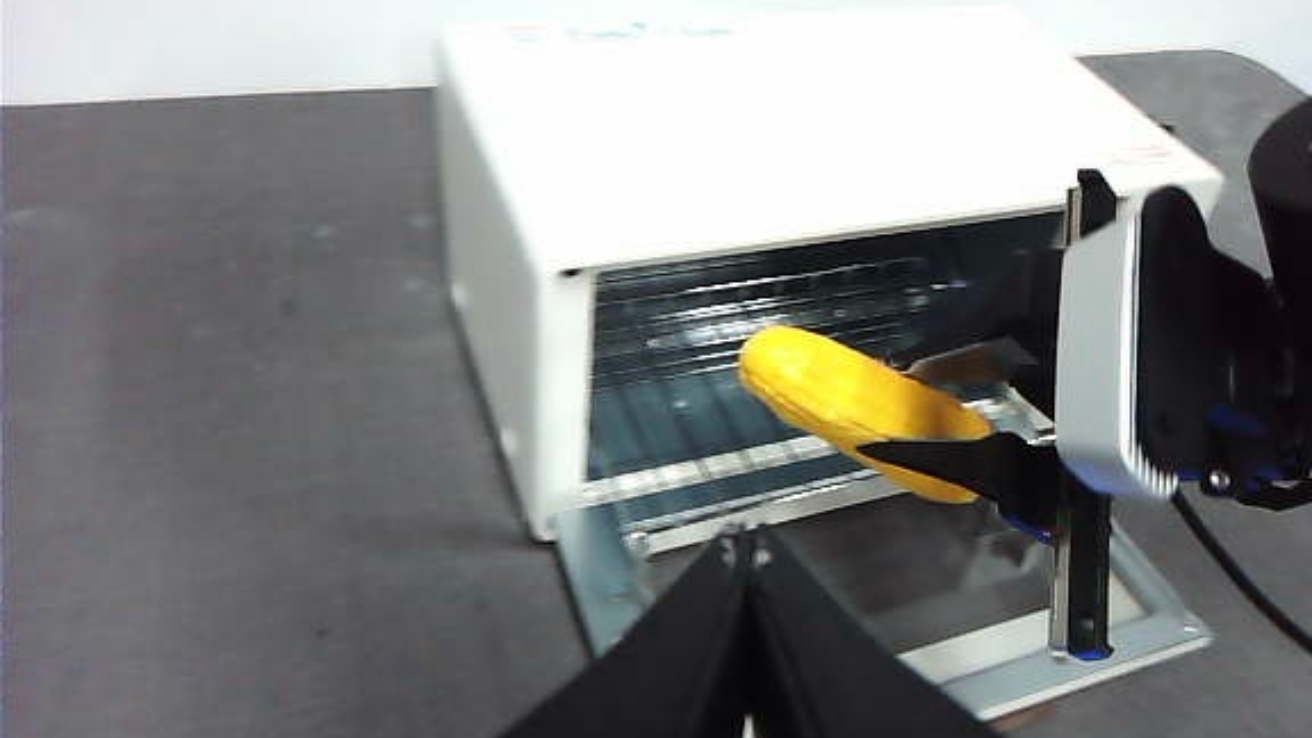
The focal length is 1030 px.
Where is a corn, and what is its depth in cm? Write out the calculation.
Pixel: (823, 388)
Endpoints: (843, 450), (889, 366)
Size in pixels = √((889 − 843)² + (450 − 366)²) = 96 px
Real size ≈ 3.5 cm
Distance from the camera = focal length × real size ÷ size in pixels = 1030 × 3.5 ÷ 96 = 37.6 cm
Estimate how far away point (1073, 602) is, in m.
0.32
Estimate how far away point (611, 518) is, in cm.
51.6
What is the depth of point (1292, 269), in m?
0.26
